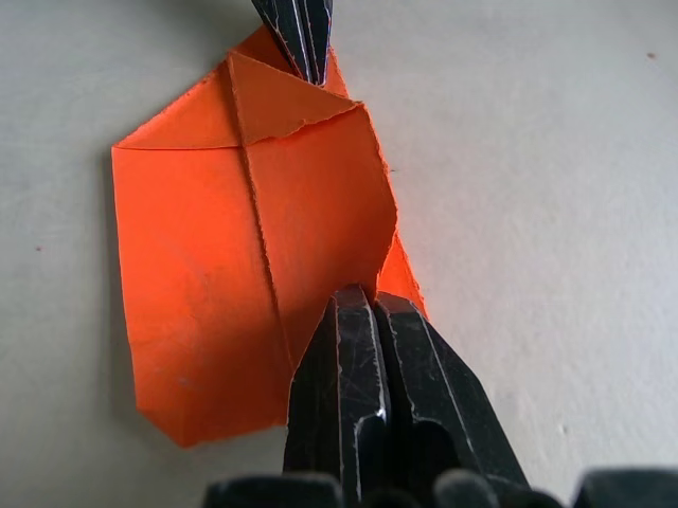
What is the depth value of point (36, 149)? -> 11.5 cm
What's the z-distance of point (342, 222) from the camera? -> 11.6 cm
distance camera point (552, 339) -> 11.5 cm
What's the distance to point (73, 134) from the camera position? -> 11.9 cm
Find the depth of point (220, 300). -> 10.5 cm
Tell me the distance from the camera to point (409, 228). -> 12.2 cm
what depth is point (172, 437) at -> 9.0 cm
how far apart point (73, 134) and point (172, 437) -> 9.0 cm
